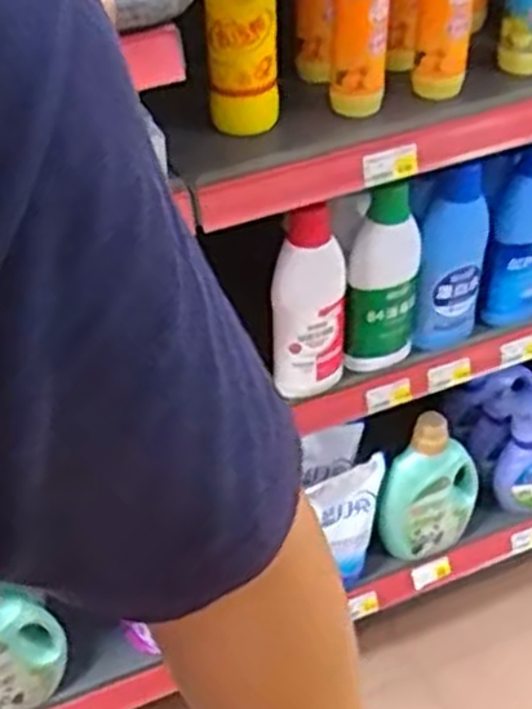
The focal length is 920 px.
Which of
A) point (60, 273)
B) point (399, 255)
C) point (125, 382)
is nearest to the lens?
point (60, 273)

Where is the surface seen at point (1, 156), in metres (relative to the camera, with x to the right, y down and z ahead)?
(-0.053, -0.039, 0.181)

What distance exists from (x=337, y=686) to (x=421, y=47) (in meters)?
0.755

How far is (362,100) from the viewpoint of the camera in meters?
0.945

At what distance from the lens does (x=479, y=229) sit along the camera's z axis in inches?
42.24

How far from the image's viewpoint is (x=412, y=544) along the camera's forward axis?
4.413 feet

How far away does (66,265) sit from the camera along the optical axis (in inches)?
8.08

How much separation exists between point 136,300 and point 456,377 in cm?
100.4

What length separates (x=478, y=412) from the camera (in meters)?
1.409

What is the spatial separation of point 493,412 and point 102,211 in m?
1.235

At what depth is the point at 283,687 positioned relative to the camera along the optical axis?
366 millimetres

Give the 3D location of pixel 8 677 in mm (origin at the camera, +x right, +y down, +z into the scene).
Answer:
(-319, 401, 1106)

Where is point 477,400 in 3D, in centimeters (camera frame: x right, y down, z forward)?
(31.7, 7.1, 140.8)

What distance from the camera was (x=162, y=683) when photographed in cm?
123.6

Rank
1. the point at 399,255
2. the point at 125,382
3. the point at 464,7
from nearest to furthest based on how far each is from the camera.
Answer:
the point at 125,382 < the point at 464,7 < the point at 399,255

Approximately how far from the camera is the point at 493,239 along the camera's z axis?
3.750 ft

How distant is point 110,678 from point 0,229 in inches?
45.22

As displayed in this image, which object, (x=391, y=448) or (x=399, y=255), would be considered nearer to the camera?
(x=399, y=255)

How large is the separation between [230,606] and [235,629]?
0.035ft

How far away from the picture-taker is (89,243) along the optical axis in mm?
208

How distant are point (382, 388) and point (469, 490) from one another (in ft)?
1.061

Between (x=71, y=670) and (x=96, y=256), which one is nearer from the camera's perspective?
(x=96, y=256)

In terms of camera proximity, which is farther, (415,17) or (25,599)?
(25,599)
